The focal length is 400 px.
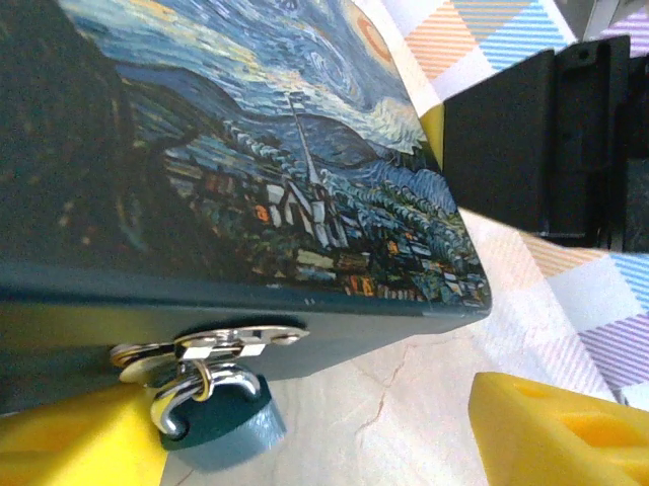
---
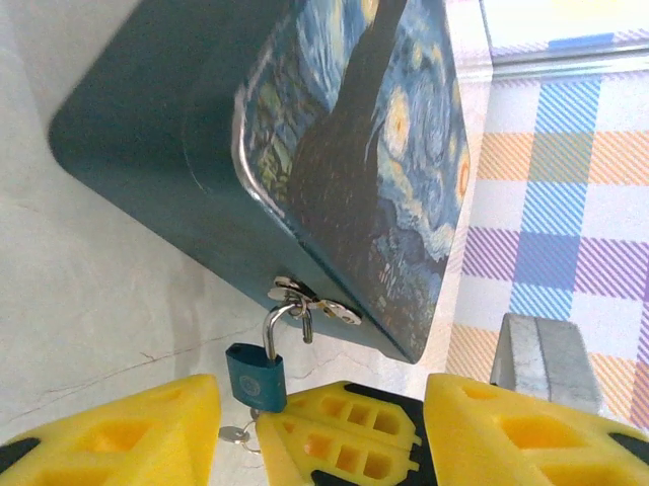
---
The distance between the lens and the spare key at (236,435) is 20 cm.
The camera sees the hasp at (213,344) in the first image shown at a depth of 7 cm.
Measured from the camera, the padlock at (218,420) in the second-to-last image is 8 cm away.
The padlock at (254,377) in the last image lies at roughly 16 cm from the camera.
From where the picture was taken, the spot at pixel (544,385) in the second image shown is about 11 cm away.
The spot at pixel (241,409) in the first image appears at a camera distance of 8 cm.
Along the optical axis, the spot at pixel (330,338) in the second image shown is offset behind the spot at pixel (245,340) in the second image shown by 8 cm.
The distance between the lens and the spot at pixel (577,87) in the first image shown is 13 cm.
